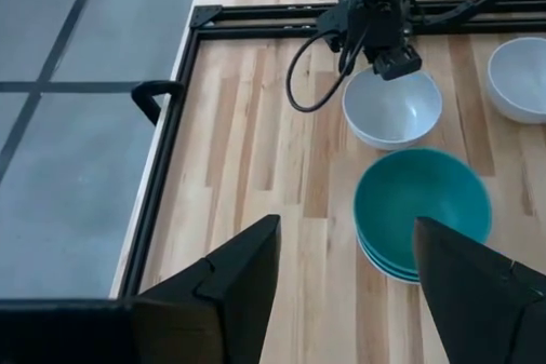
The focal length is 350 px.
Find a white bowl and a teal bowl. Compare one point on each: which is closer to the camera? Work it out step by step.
White bowl: pixel (538, 73), depth ≈ 59.0 cm
Teal bowl: pixel (418, 184), depth ≈ 45.8 cm
Depths: 45.8 < 59.0
Answer: teal bowl
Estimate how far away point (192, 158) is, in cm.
61.4
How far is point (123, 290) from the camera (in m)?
0.510
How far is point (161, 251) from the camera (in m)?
0.544
